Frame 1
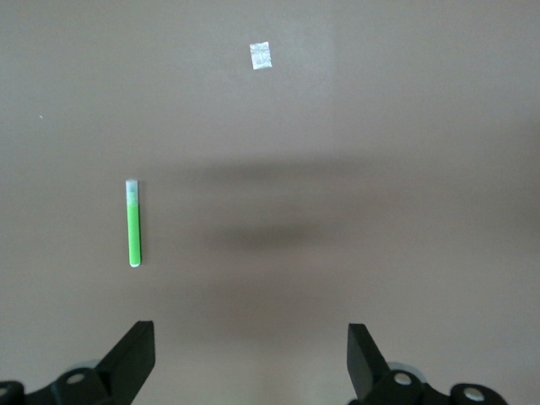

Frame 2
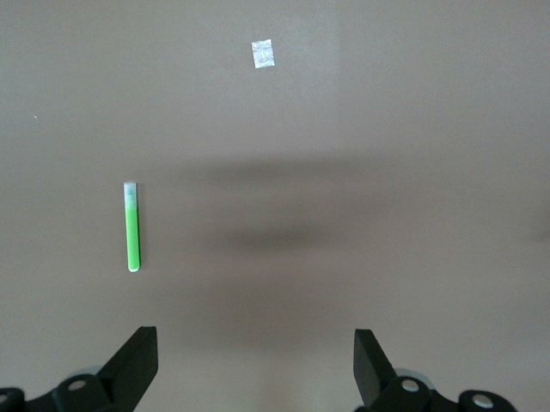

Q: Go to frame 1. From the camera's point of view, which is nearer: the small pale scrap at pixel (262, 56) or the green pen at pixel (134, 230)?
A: the small pale scrap
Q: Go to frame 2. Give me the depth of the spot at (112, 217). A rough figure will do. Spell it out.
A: forty-six centimetres
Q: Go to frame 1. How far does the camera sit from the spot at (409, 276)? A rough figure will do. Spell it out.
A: forty-nine centimetres
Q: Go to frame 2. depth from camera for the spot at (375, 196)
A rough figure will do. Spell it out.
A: forty-five centimetres
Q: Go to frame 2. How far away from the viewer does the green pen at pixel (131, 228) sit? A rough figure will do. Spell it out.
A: forty-six centimetres
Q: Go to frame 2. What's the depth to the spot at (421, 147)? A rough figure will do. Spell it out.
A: forty-three centimetres
